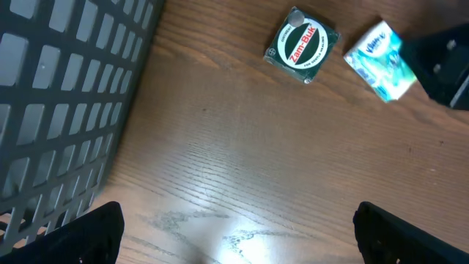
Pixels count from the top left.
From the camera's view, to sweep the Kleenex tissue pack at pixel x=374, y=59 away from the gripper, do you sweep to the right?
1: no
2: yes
2

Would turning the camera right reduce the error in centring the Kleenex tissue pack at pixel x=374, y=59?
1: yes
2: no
1

